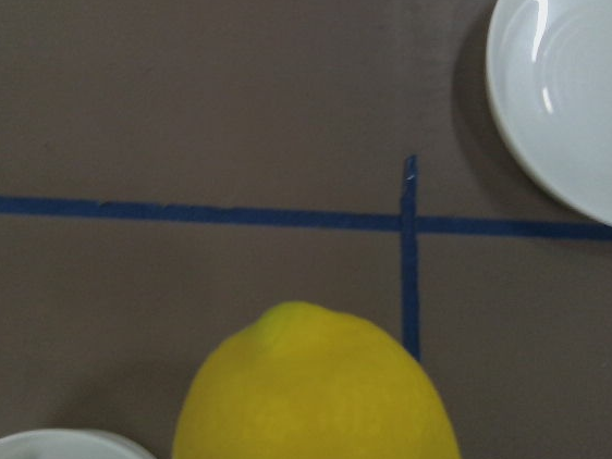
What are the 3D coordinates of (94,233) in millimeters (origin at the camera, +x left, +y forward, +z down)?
(115, 272, 2)

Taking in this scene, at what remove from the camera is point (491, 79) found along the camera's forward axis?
0.29m

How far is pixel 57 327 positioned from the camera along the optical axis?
0.26m

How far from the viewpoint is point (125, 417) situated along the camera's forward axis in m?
0.26

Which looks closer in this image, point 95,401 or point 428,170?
point 95,401

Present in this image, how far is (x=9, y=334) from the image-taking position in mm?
261

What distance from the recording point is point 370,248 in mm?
286

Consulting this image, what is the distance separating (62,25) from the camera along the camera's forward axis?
11.26 inches

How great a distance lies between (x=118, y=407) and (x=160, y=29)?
0.21 meters

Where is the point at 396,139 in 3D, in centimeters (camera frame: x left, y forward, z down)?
(-5.3, 29.6, -5.2)

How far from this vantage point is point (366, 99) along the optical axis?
298mm

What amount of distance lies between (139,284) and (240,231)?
0.201 feet

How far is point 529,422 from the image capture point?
28.2 cm

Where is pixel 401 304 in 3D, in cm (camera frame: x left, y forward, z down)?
(-5.3, 28.3, 4.2)

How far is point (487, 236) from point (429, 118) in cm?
7.7

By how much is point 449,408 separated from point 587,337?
9.1 cm

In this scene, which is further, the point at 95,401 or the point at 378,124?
the point at 378,124

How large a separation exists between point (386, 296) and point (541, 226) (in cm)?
10.2

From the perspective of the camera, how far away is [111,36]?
0.945ft

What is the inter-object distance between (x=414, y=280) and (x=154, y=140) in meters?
0.17
